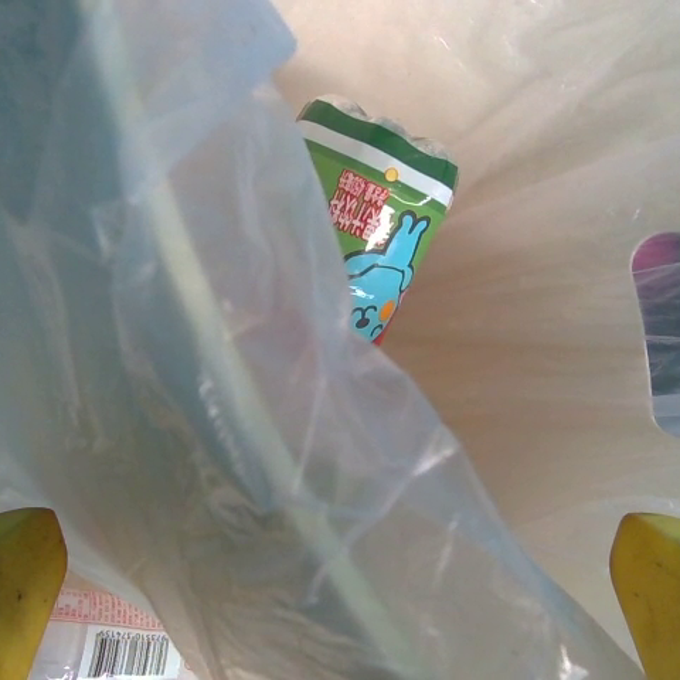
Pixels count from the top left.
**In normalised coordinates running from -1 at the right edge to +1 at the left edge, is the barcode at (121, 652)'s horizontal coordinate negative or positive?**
positive

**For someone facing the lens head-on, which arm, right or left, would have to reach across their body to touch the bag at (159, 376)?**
left

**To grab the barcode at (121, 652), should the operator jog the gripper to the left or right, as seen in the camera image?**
left

